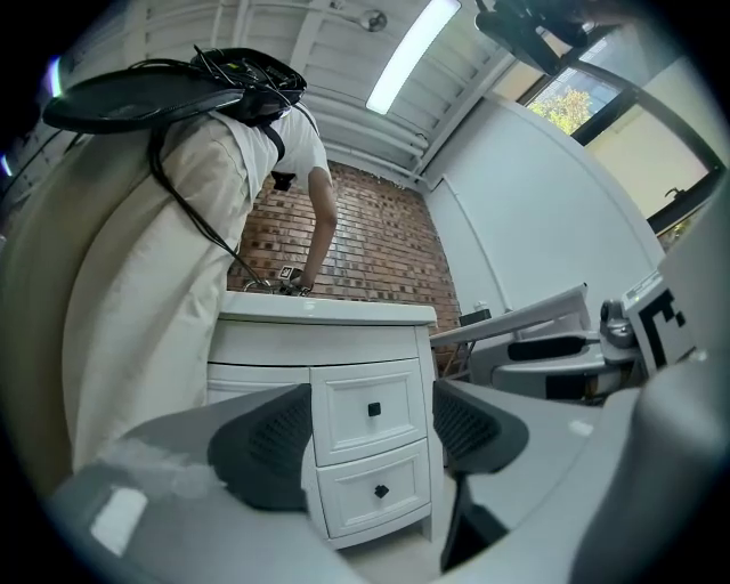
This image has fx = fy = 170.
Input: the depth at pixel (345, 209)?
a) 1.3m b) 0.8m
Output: a)
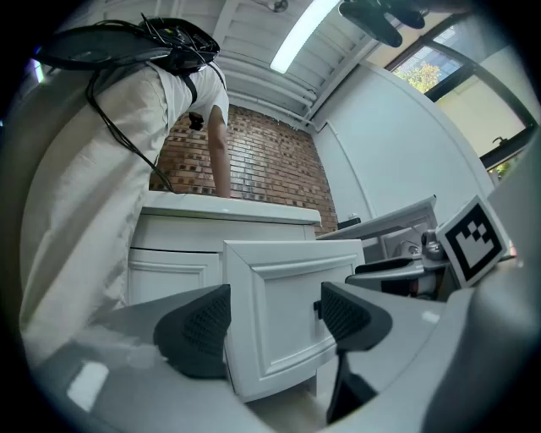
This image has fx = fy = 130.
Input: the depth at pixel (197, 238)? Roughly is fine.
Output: 0.3m
